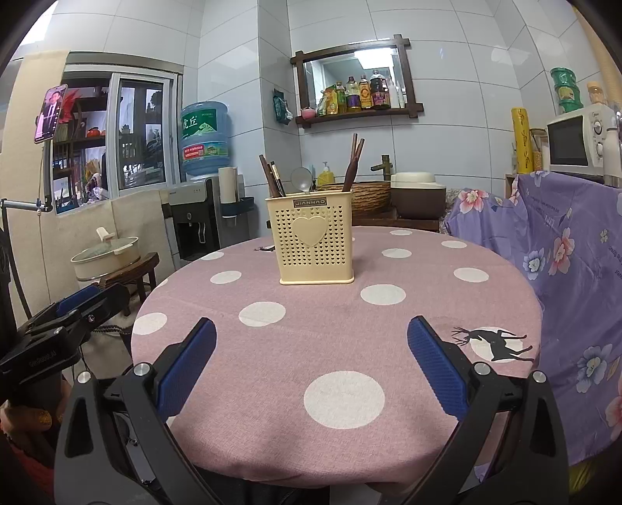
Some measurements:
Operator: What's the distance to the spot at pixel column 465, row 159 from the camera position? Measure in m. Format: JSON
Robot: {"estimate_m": 1.084}
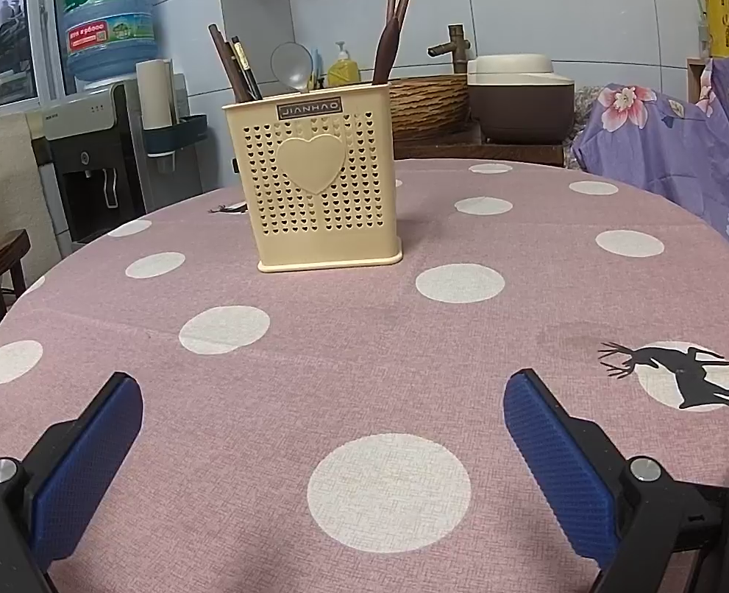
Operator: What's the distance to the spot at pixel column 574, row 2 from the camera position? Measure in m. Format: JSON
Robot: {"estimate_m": 1.023}
